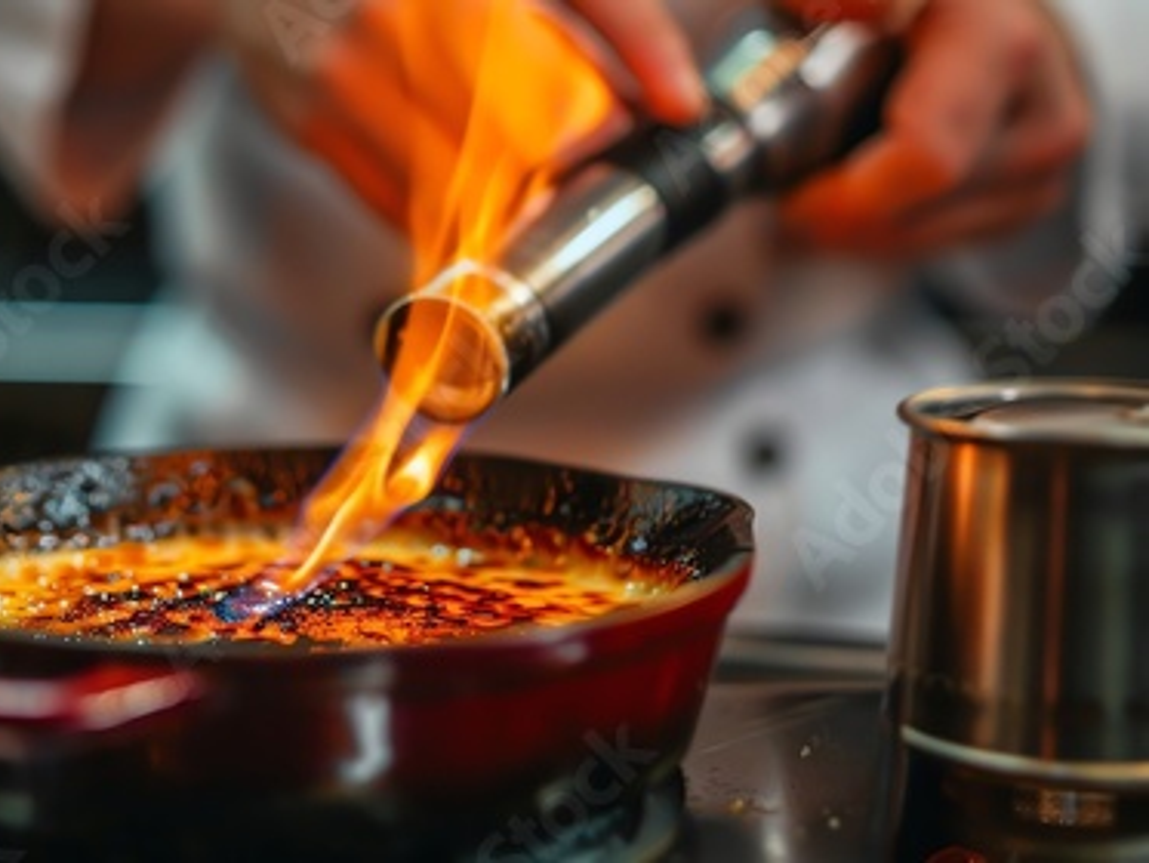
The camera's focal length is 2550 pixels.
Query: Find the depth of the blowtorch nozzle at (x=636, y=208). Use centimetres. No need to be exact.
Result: 53
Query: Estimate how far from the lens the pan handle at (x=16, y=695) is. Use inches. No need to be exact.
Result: 16
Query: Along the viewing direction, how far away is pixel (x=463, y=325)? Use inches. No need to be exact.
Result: 19
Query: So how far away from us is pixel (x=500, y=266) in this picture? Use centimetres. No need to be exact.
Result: 50
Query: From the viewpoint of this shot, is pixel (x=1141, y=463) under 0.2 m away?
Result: No
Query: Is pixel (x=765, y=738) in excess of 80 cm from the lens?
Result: No
